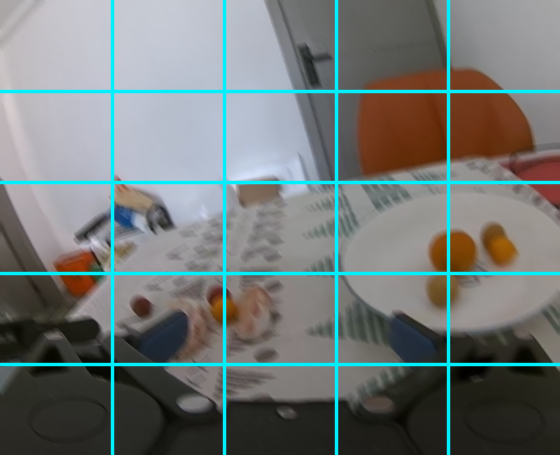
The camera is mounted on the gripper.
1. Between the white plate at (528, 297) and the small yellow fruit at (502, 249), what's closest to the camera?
the white plate
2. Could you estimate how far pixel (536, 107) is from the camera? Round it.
roughly 0.8 m
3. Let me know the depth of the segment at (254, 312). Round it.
roughly 0.3 m
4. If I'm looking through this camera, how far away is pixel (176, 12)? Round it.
roughly 1.4 m
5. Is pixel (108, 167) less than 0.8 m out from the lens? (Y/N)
N
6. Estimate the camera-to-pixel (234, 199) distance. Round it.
roughly 1.8 m
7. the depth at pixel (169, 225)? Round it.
roughly 2.0 m
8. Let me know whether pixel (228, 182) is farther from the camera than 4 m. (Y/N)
N
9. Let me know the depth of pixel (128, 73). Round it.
roughly 1.6 m
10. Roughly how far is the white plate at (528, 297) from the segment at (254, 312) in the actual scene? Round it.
roughly 0.2 m
